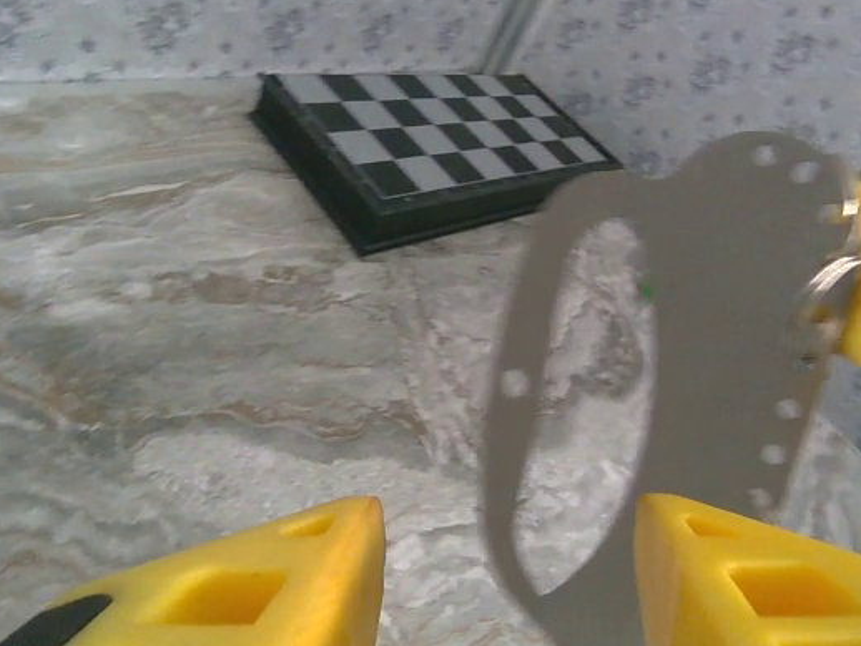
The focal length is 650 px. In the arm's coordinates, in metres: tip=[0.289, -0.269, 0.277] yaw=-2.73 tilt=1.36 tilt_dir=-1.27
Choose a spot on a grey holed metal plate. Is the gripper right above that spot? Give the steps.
Grey holed metal plate: pixel (750, 230)
Spot straight below the gripper: below the picture
Error right in the picture ~ 0.037 m
Error up in the picture ~ 0.057 m
Picture right, in the arm's axes = (cos(yaw), sin(yaw)) = (cos(-2.73), sin(-2.73)) = (-0.916, -0.400)
Picture up, in the arm's axes = (-sin(yaw), cos(yaw)) = (0.400, -0.916)
Move = error right * picture right + error up * picture up = 0.037 * (-0.916, -0.400) + 0.057 * (0.400, -0.916) = (-0.011, -0.067) m
Target = tip + move = (0.289, -0.269) + (-0.011, -0.067) = (0.278, -0.336) m
Distance to move = sqrt((-0.011)**2 + (-0.067)**2) = 0.068 m
Lined up (within 0.02 m)? 0.068 >= 0.02, so no
